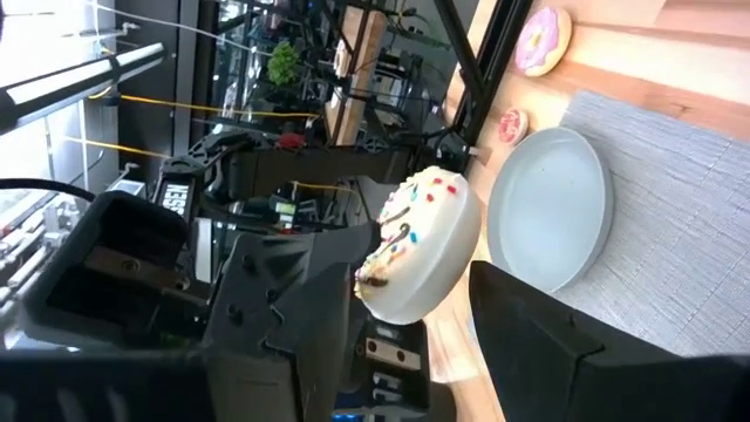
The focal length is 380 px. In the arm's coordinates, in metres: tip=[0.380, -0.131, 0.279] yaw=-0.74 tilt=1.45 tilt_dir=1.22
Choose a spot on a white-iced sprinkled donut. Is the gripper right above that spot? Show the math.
White-iced sprinkled donut: pixel (424, 239)
Spot straight below the gripper: (412, 281)
Offset right in the image: about 0.020 m
Offset up in the image: about -0.003 m
Image right, in the arm's axes = (cos(yaw), sin(yaw)) = (cos(-0.74), sin(-0.74)) = (0.738, -0.674)
Image up, in the arm's axes = (-sin(yaw), cos(yaw)) = (0.674, 0.738)
Move = offset right * image right + offset up * image up = 0.020 * (0.738, -0.674) + (-0.003) * (0.674, 0.738) = (0.013, -0.016) m
Goal = tip + move = (0.380, -0.131) + (0.013, -0.016) = (0.393, -0.147) m
Distance to move = sqrt(0.013^2 + (-0.016)^2) = 0.021 m
Lined up (within 0.02 m)? 0.021 >= 0.02, so no
